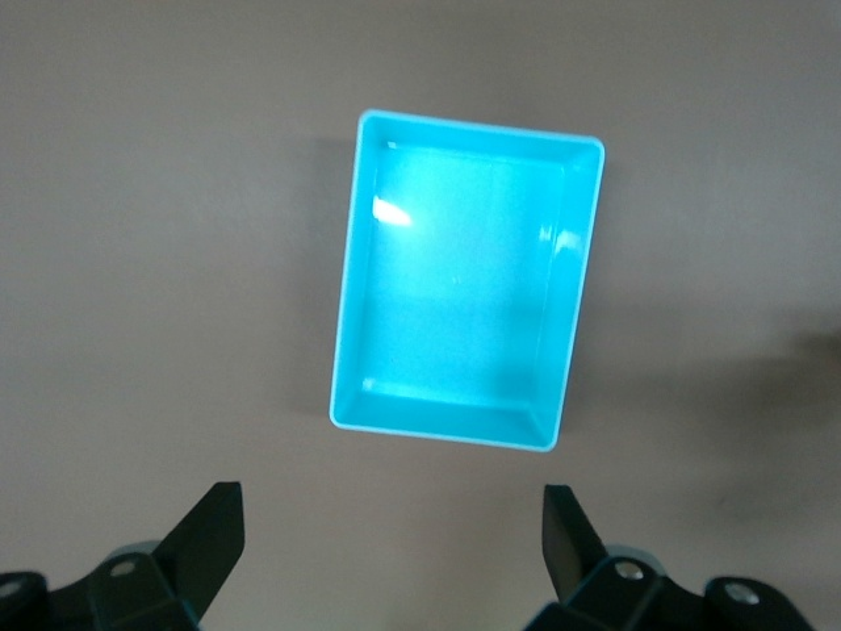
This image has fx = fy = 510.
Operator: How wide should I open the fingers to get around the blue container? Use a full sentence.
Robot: Measured across, the blue container comes to 24.8 cm.
